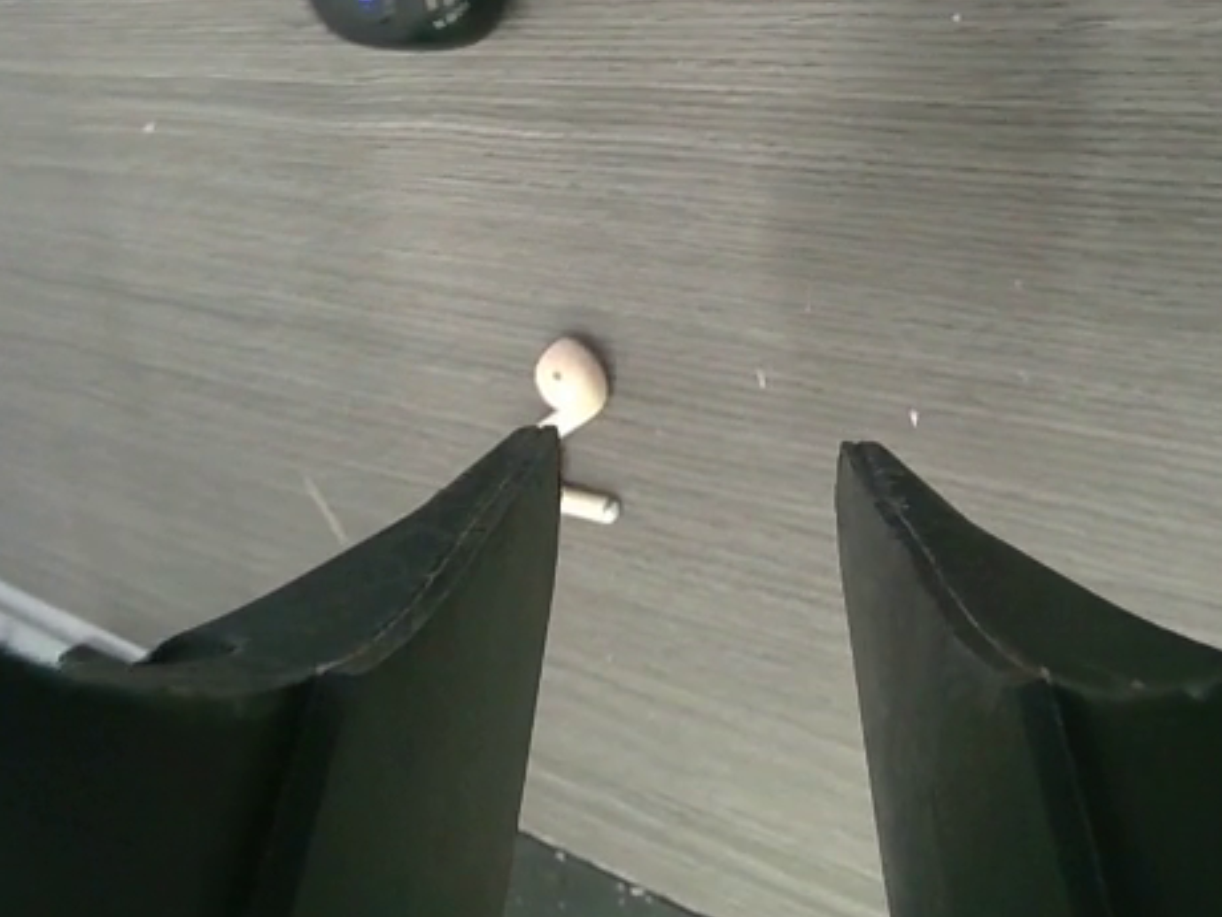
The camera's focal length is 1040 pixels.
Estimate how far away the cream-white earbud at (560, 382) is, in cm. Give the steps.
True span: about 1.8 cm
Edges: (539, 362), (594, 416)
Apparent span = sqrt((594 - 539)^2 + (416 - 362)^2) = 77 px
Depth = focal length * true span / apparent span = 1040 * 1.8 / 77 = 24.3 cm
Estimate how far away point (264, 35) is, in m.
0.27
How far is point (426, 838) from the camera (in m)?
0.08
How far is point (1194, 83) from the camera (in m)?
0.17
